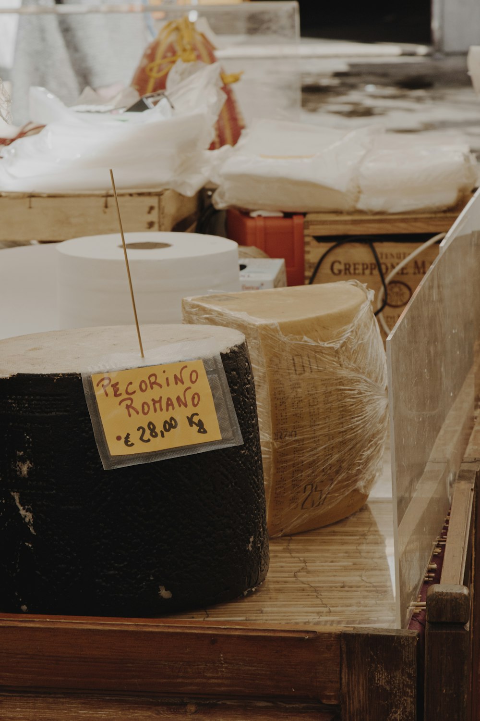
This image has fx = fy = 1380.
Operator: Which one is closer to the lens, the white paper roll at (149, 275) or the wooden crate at (385, 249), in this image?
Robot: The white paper roll
Operator: what is distance between the wooden skewer stick at (126, 262) and the white paper roll at (149, 275)
Answer in metres. Round it.
Robot: 0.3 m
Operator: Tell me the distance between the plastic sleeve on price sign at (160, 409) and the wooden crate at (385, 249). Answer in metres. Round it.
Robot: 1.2 m
Operator: the depth at the wooden skewer stick at (126, 262)? Answer in metres. Round it.
Robot: 1.5 m
